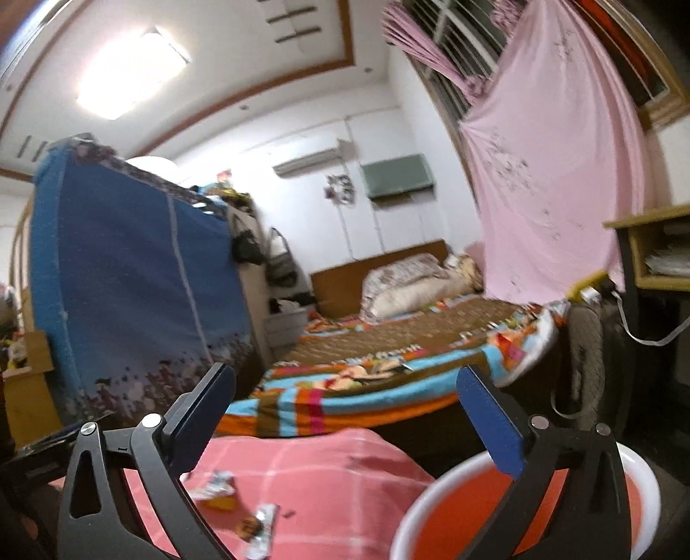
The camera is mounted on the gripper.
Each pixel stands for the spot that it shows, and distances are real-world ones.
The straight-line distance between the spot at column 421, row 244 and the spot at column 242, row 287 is 1.75m.
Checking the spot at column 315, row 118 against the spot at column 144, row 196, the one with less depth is the spot at column 144, row 196.
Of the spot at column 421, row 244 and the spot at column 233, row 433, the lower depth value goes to the spot at column 233, row 433.
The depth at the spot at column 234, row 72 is 2.02m.
